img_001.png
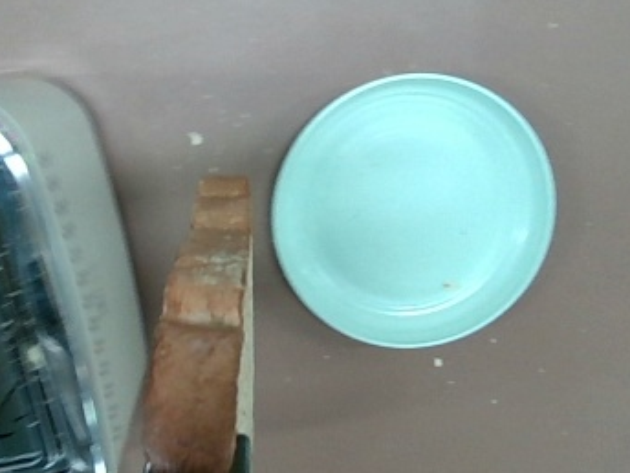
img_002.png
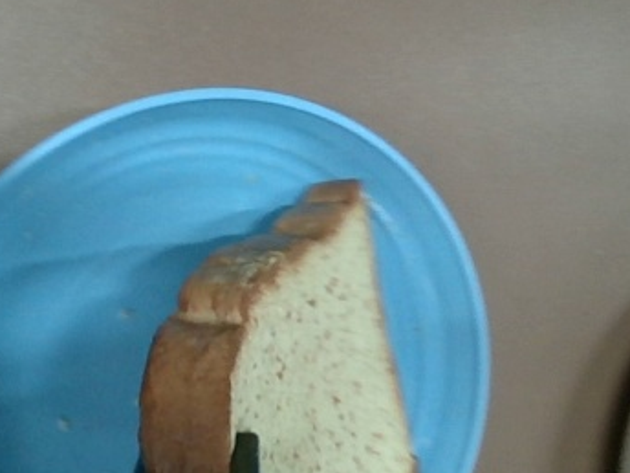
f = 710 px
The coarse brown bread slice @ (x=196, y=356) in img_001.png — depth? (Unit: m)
I'd estimate 0.129 m.
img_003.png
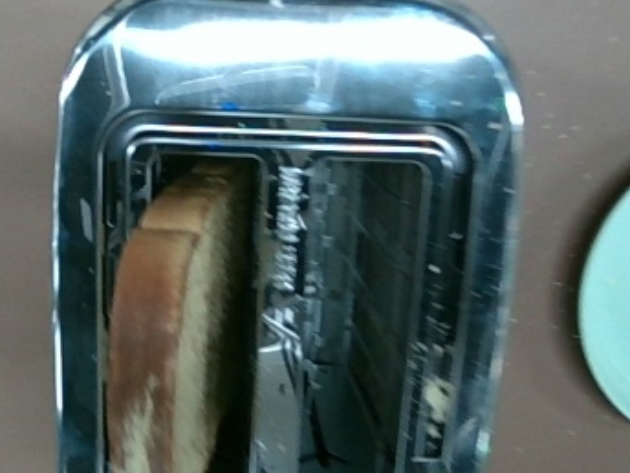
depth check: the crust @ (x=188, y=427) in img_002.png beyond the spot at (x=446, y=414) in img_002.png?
No.
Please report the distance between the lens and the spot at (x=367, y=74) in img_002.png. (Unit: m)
Maybe 0.259 m.
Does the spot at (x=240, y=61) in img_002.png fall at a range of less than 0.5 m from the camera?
Yes.
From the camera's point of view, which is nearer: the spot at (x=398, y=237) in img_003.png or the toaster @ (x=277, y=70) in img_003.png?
The toaster @ (x=277, y=70) in img_003.png is nearer.
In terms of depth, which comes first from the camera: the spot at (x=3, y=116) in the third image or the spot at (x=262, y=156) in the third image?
The spot at (x=262, y=156) in the third image is the nearer one.
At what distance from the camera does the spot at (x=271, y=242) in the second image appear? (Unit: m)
The spot at (x=271, y=242) in the second image sits about 0.206 m away.
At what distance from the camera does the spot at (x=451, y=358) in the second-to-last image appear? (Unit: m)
Its depth is about 0.264 m.
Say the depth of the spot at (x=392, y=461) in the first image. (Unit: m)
0.583 m, roughly.
